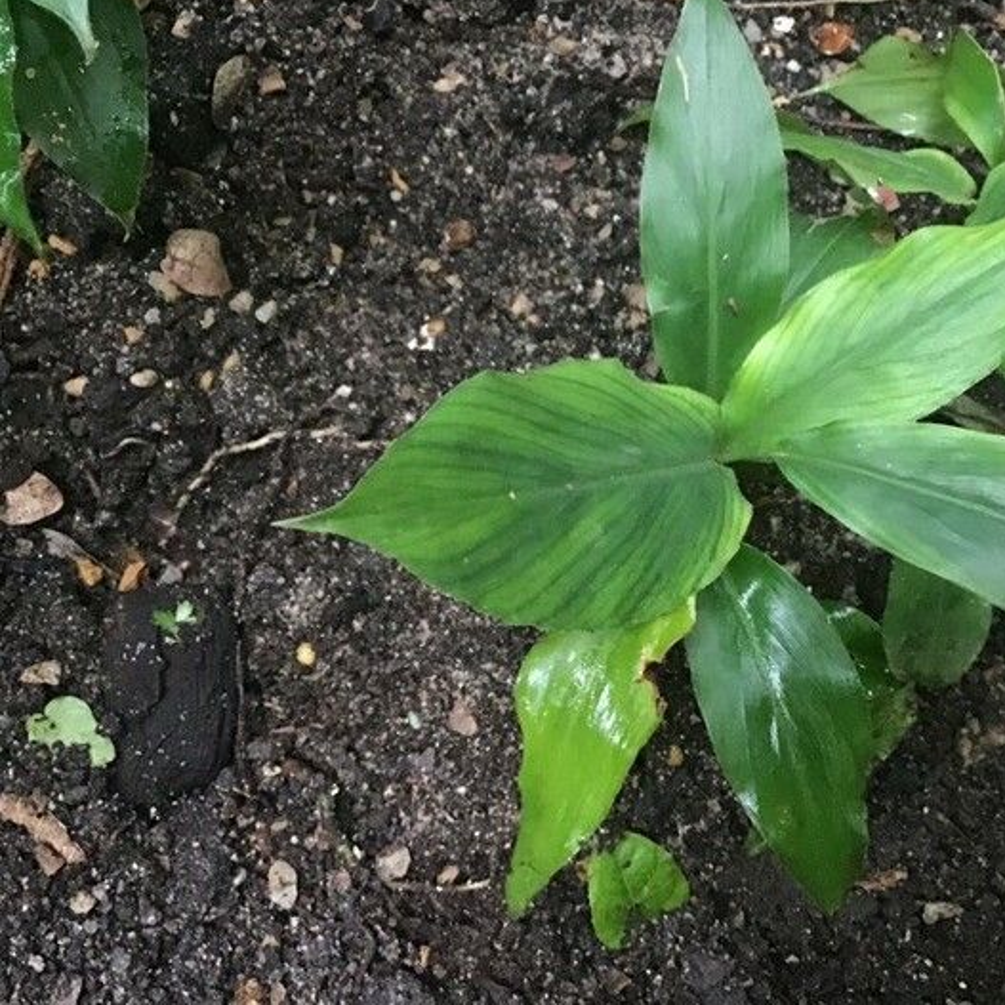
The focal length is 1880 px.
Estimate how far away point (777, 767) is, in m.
0.49
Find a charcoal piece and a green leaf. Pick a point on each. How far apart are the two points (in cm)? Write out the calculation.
Charcoal piece: at (170, 693), depth ≈ 56.1 cm
Green leaf: at (553, 498), depth ≈ 45.2 cm
Offset across the image ≈ 13.1 cm
Depth offset = 56.1 − 45.2 = 10.9 cm
Distance = √(offset across the image² + depth offset²) = √(13.1² + 10.9²) = 17.0 cm
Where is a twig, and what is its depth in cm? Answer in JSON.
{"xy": [742, 4], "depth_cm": 61.4}
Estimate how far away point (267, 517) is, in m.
0.57
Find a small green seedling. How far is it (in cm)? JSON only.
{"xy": [632, 887], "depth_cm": 55.1}
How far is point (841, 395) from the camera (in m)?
0.47
